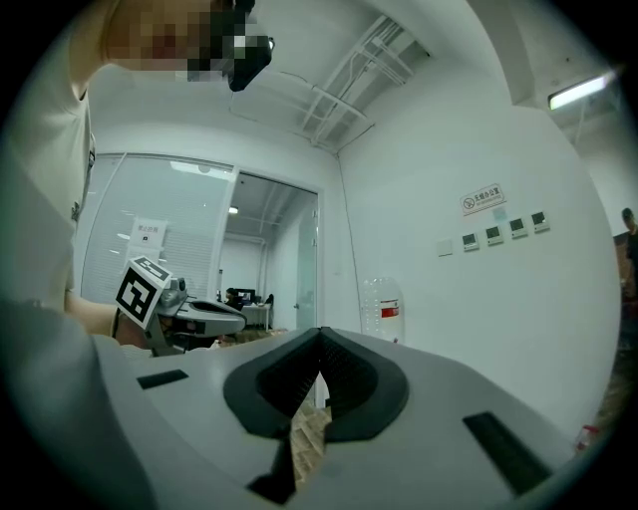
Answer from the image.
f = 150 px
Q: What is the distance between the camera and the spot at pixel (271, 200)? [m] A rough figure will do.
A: Approx. 3.61m.
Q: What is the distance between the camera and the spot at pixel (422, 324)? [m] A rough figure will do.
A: Approx. 0.79m.
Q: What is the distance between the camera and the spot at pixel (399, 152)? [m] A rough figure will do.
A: Approx. 1.07m.
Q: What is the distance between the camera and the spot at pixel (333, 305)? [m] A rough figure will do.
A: Approx. 1.45m.
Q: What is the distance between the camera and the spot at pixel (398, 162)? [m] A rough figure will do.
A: Approx. 1.08m.
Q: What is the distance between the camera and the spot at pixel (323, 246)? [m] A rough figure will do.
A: Approx. 1.55m.
